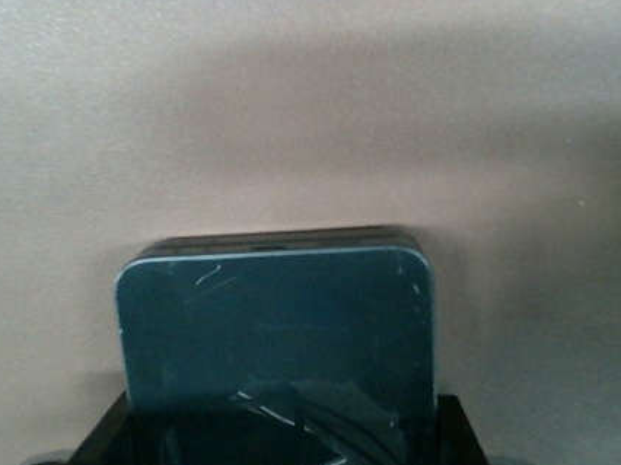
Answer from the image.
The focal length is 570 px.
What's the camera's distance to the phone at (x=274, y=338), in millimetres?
133 mm
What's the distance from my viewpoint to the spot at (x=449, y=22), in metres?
0.126 m
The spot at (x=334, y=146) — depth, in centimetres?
13.5 cm
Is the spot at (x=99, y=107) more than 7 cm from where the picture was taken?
yep
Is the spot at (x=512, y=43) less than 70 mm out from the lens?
nope
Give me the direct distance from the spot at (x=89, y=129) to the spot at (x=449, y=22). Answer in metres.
0.088 m
